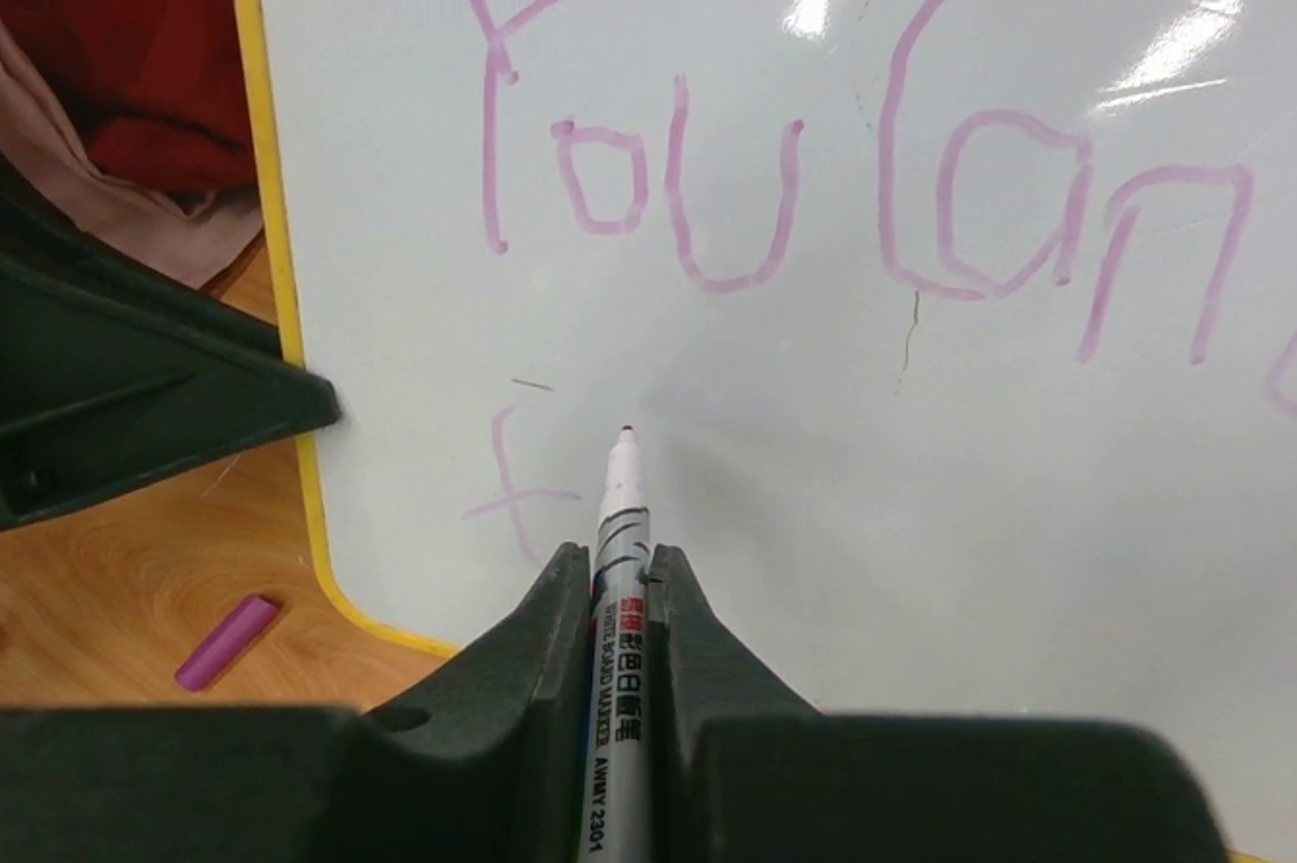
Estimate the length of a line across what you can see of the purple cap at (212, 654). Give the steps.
Physical size ≈ 4.1 cm
Edge pixels: (182, 685), (267, 601)
Apparent size = √((267 - 182)² + (685 - 601)²) = 120 px
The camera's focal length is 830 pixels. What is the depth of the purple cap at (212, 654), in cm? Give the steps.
Depth = focal length · physical size / apparent size = 830 · 4.1 / 120 = 28.4 cm
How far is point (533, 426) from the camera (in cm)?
22.0
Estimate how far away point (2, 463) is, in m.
0.196
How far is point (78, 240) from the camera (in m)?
0.210
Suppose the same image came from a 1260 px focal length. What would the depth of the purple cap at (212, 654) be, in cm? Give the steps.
Depth = focal length · physical size / apparent size = 1260 · 4.1 / 120 = 43.0 cm
